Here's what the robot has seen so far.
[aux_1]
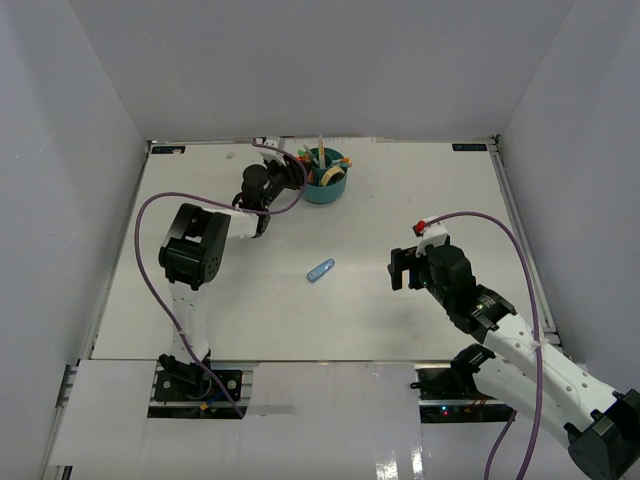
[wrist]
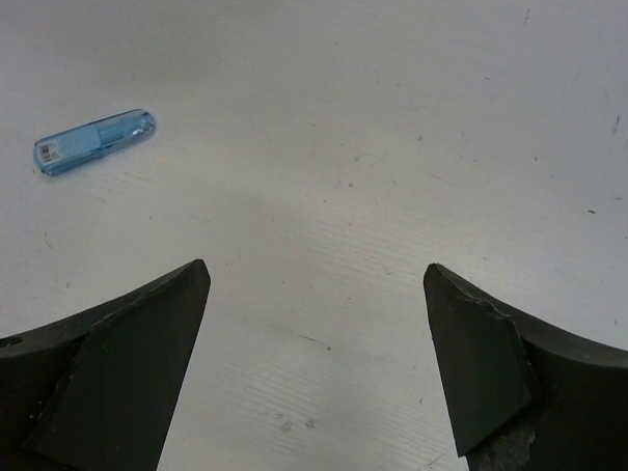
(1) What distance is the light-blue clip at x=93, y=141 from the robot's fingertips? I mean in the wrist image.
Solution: 22.4 cm
